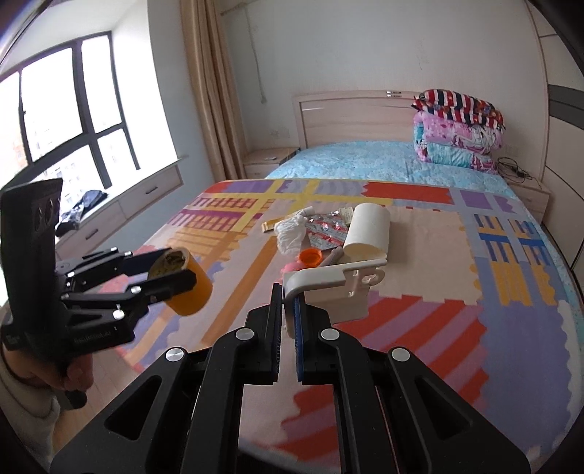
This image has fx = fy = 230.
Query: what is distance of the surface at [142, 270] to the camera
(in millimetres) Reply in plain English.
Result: From where the picture was taken, the surface at [142, 270] is about 169mm away.
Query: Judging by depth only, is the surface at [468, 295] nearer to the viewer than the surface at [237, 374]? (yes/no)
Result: No.
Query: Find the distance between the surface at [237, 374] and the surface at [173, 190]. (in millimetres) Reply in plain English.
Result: distance from the surface at [237, 374] to the surface at [173, 190] is roughly 1778mm
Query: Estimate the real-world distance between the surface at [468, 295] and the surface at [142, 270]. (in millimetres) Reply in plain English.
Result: The distance of the surface at [468, 295] from the surface at [142, 270] is about 343mm.
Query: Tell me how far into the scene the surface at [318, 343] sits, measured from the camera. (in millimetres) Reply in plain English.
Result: The estimated depth of the surface at [318, 343] from the camera is 77mm.
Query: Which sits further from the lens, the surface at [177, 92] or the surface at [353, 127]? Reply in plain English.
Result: Between the surface at [353, 127] and the surface at [177, 92], the greater distance from the camera belongs to the surface at [353, 127].
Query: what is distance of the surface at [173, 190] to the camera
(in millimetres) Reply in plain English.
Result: The surface at [173, 190] lies at roughly 1542mm from the camera.
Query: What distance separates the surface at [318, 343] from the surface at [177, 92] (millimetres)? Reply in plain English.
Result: In the real scene, the surface at [318, 343] and the surface at [177, 92] are separated by 1948mm, point to point.
